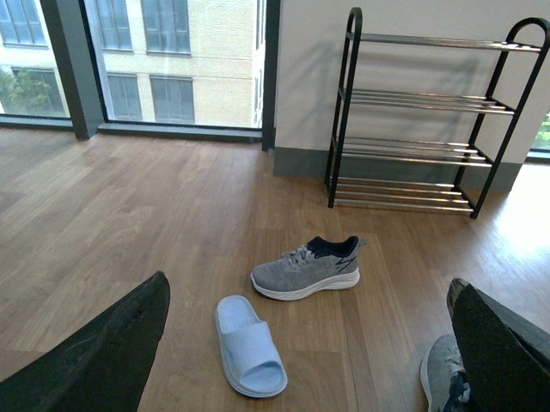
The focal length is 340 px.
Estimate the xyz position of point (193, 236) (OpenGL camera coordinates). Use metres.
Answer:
(-0.229, -0.072, -0.970)

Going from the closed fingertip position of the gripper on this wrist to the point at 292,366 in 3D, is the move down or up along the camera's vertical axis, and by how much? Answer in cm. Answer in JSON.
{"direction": "down", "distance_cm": 26.4}

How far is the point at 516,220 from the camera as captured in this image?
1.086 m

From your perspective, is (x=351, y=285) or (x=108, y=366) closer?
(x=108, y=366)

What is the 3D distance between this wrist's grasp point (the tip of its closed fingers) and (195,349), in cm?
62.4

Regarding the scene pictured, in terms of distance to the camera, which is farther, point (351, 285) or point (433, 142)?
point (433, 142)

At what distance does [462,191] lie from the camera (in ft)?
4.034

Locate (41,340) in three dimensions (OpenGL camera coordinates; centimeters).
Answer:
(-44.9, -24.9, -65.3)

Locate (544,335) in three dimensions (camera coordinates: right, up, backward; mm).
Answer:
(58, -27, -74)

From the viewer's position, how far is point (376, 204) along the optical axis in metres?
1.146

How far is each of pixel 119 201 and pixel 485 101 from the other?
1.240 meters

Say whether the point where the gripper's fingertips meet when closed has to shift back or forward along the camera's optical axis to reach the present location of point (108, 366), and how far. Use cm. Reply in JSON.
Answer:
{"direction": "back", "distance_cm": 3.1}

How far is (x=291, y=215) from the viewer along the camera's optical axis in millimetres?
1089

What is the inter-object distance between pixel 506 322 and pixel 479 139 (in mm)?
1381

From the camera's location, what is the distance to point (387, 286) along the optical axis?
80.9 centimetres

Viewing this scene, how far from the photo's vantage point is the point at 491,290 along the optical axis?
0.808 m

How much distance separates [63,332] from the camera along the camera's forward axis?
67.1 centimetres

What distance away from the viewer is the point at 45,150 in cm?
152.7

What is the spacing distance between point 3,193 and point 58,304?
693mm

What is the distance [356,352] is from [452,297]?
2.047ft

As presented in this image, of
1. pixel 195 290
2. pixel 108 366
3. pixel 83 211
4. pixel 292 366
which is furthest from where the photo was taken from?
pixel 83 211

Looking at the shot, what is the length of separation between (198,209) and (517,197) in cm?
112.6

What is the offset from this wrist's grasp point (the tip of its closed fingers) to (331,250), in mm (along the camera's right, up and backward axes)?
(123, -70, -698)

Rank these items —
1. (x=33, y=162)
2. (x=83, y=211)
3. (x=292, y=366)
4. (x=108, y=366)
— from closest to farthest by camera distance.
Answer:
(x=108, y=366) < (x=292, y=366) < (x=83, y=211) < (x=33, y=162)

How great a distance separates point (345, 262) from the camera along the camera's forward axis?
786mm

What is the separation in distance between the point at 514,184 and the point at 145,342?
62.27 inches
